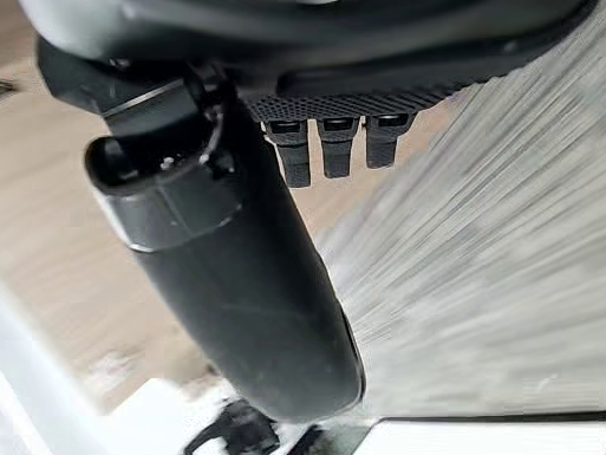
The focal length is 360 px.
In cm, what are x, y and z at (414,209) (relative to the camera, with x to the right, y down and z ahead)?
(28.5, -4.6, 91.9)

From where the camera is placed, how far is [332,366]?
0.08 metres

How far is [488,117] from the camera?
0.66m

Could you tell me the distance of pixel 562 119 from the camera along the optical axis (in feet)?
1.89

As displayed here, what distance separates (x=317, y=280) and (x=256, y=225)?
2.0 centimetres

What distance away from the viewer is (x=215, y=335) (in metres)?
0.07

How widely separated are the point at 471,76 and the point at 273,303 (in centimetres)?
5.3

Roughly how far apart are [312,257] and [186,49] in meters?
0.04

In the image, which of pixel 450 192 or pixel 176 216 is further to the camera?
pixel 450 192

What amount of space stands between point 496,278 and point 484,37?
93.4 centimetres

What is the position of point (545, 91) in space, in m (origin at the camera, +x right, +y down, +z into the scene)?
(0.387, -0.218, 0.572)

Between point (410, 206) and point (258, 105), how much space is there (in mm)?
898

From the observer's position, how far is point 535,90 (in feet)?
1.91

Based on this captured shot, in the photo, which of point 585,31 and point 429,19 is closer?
point 429,19

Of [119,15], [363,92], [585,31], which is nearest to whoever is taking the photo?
[119,15]

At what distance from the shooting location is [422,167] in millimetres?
833

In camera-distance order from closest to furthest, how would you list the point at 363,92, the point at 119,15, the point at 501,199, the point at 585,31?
the point at 119,15
the point at 363,92
the point at 585,31
the point at 501,199

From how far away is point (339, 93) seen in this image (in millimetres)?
66

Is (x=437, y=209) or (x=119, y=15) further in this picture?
(x=437, y=209)

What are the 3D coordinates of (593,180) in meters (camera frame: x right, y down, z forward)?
(0.479, -0.078, 0.594)

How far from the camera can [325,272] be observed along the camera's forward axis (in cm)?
7.8

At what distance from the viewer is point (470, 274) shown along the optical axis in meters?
0.91
